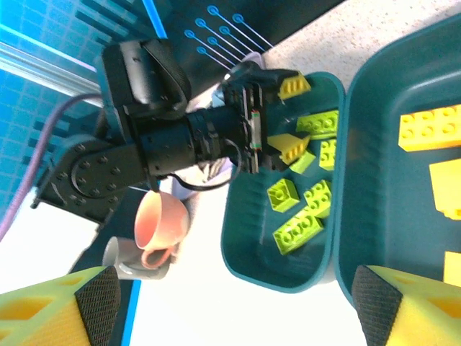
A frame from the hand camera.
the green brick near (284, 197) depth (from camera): 0.367 m
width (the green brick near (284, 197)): 0.038 m
